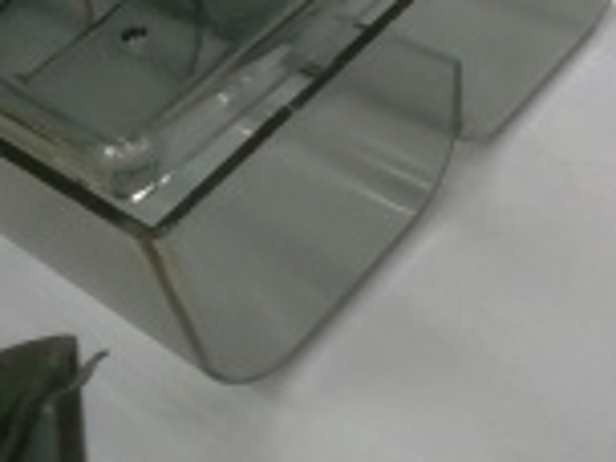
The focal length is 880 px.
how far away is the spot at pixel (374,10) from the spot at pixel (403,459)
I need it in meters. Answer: 0.063
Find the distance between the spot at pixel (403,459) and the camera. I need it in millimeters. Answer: 127
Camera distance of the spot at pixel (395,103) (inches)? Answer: 5.1
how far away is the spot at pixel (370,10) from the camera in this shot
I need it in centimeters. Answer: 11.8
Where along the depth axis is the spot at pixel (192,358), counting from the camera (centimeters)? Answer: 12.8
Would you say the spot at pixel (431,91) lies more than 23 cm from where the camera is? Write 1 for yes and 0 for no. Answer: 0
